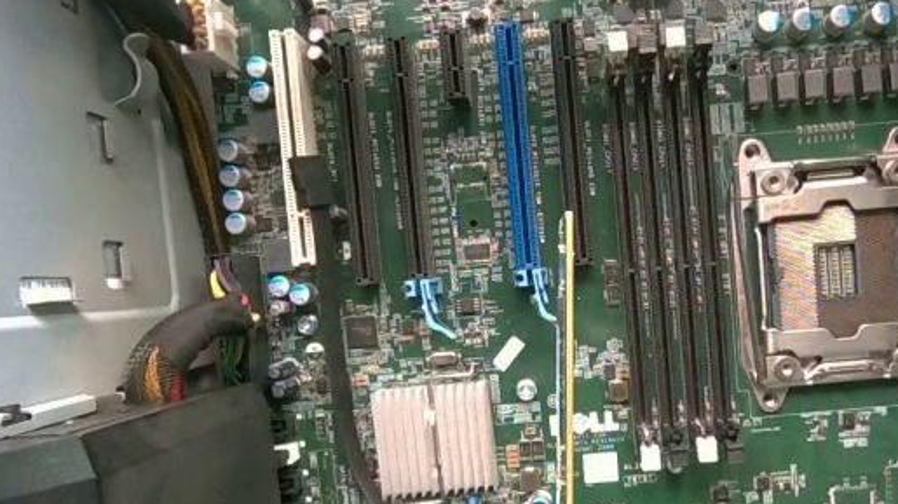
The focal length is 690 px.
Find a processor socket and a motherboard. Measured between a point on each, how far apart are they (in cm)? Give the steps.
Processor socket: at (837, 285), depth ≈ 25.7 cm
Motherboard: at (670, 281), depth ≈ 25.9 cm
Offset in the image plane ≈ 6.3 cm
Depth offset = 25.9 - 25.7 = 0.2 cm
Total distance = √(offset in the image plane² + depth offset²) = √(6.3² + 0.2²) = 6.3 cm
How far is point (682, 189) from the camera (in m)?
0.26
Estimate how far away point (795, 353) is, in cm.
25.7
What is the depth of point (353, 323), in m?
0.27
